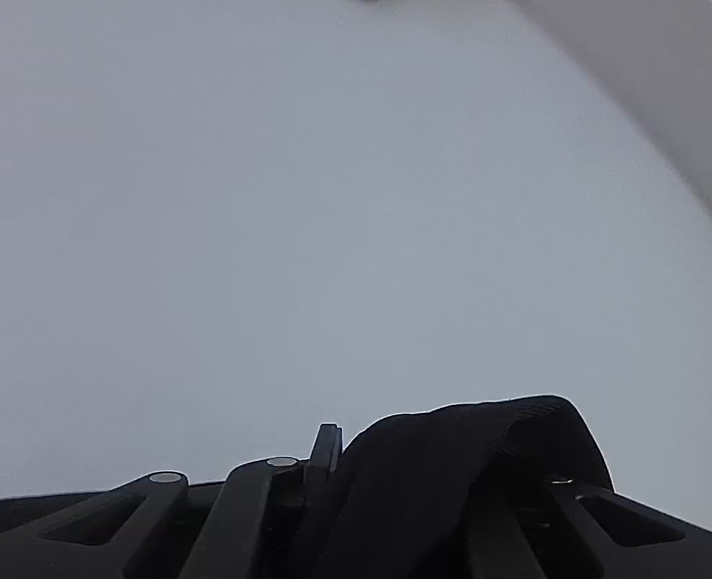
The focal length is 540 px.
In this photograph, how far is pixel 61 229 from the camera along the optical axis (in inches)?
21.96

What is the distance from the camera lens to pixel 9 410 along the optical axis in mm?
483

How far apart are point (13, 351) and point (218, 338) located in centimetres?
24.2

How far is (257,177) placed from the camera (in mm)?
678

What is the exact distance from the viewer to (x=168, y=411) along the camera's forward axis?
1.855 ft

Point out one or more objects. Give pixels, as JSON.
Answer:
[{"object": "black garment", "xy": [452, 473]}]

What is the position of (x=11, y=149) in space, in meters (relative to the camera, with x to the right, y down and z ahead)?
(-0.422, -0.176, 0.548)

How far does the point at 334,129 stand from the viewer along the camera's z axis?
0.740m

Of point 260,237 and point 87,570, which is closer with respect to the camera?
point 87,570

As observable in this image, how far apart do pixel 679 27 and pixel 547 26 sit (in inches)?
11.30

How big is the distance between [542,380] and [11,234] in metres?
0.755

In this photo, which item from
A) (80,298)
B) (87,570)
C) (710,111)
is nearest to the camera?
(87,570)

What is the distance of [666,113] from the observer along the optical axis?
980 mm

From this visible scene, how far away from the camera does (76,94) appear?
0.600 meters

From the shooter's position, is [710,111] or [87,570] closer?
[87,570]

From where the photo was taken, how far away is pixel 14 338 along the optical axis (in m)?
0.505

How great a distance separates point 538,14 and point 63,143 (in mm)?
938

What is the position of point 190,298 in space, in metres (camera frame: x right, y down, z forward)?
(-0.192, 0.009, 0.607)
